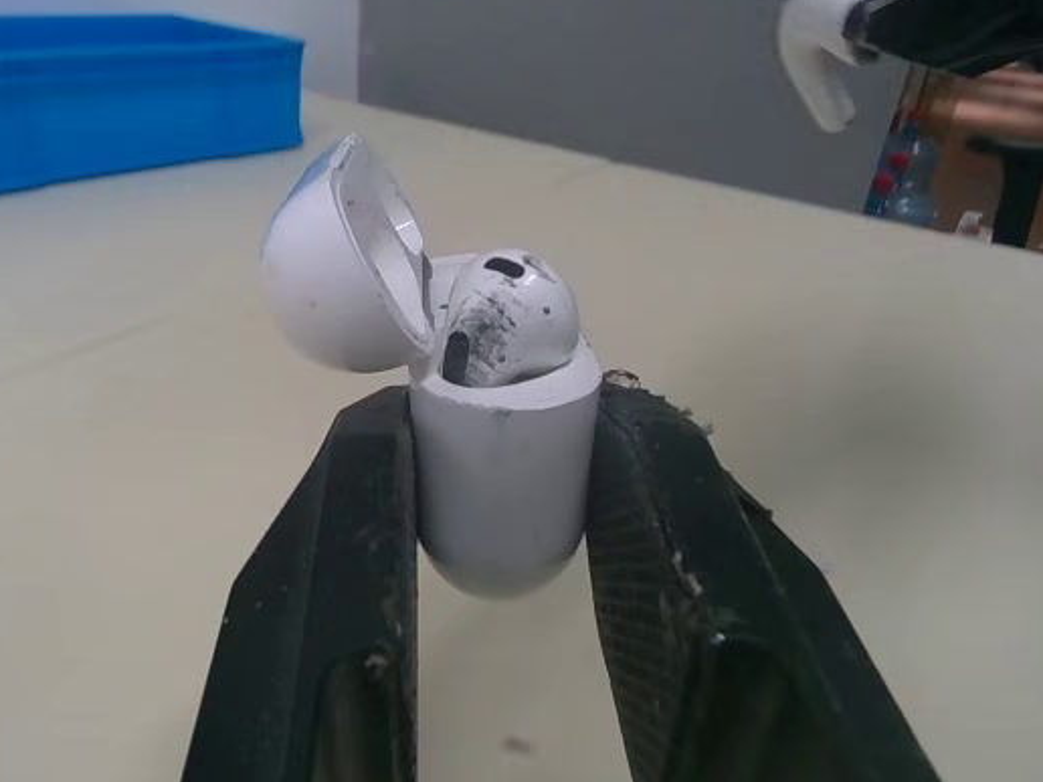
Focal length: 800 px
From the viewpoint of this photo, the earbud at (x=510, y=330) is 8 centimeters away.
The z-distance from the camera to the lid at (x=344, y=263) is 8 centimeters.
